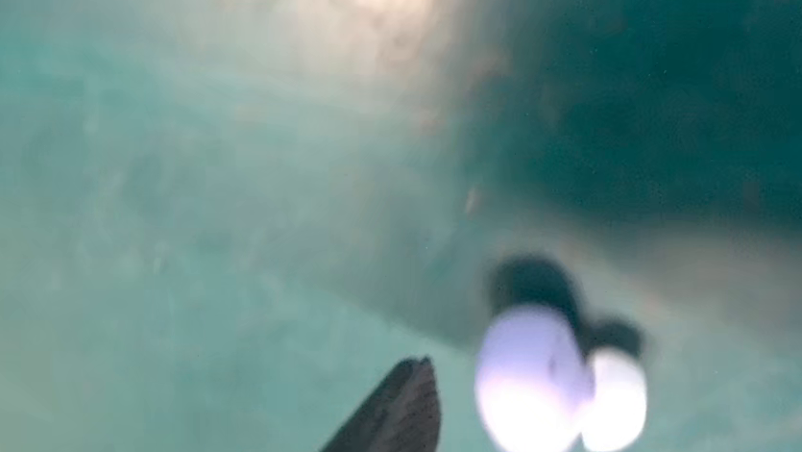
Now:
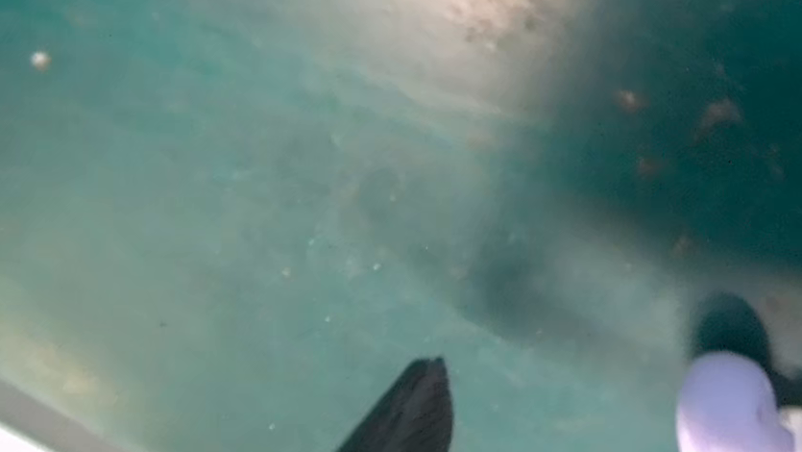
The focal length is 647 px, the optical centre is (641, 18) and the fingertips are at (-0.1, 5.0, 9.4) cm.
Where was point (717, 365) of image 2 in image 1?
[517, 320]
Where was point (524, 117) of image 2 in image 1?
[291, 86]
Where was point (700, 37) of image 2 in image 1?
out of view
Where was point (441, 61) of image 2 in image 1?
[192, 32]
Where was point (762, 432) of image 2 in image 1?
[559, 378]
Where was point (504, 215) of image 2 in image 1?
[287, 193]
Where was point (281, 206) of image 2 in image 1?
[38, 208]
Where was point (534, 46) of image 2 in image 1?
[291, 9]
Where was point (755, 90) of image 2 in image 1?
[519, 39]
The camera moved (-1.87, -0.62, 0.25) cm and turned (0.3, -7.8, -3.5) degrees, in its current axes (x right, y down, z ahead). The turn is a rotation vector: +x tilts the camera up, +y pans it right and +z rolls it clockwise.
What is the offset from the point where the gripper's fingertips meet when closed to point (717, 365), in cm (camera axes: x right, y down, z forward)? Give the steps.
Same point in image 1: (517, 320)
Lens distortion: small
Without the rotation = (517, 320) rotated by (-0.3, 7.8, 3.5) degrees = (588, 313)
Parallax in x = 588 - 717 = -129 px
Pixels from centre = 588 - 641 = -53 px
Depth = (focal length × move right - pixels from centre × move ahead) / parallax = (647 × (-1.87) - (-53) × 0.25) / (-129) = (-1209.89 - (-13.25)) / (-129) = -1196.64 / (-129) = 9.3 cm
Right of the camera ≈ 1.1 cm
Down from the camera ≈ 4.7 cm
Offset = (right, down, depth) - fingertips = (1.1, 4.7, 9.3) - (-0.1, 5.0, 9.4) = (1.2, -0.3, -0.1) cm
Between the fingers? yes
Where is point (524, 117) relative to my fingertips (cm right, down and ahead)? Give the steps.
Same point in image 1: (291, 86)
Lens distortion: small
Without the rotation = (291, 86) rotated by (-0.3, 7.8, 3.5) degrees = (394, 68)
Parallax in x = 394 - 524 = -130 px
Pixels from centre = 394 - 641 = -247 px
Depth = (focal length × move right - pixels from centre × move ahead) / parallax = (647 × (-1.87) - (-247) × 0.25) / (-130) = (-1209.89 - (-61.75)) / (-130) = -1148.14 / (-130) = 8.8 cm
Right of the camera = (x - centre x) × depth / focal length = (524 - 641) × 8.8 / 647 = -1.6 cm
Down from the camera = (y - centre y) × depth / focal length = (117 - 18) × 8.8 / 647 = 1.3 cm
Offset = (right, down, depth) - fingertips = (-1.6, 1.3, 8.8) - (-0.1, 5.0, 9.4) = (-1.5, -3.7, -0.6) cm
Between the fingers? no
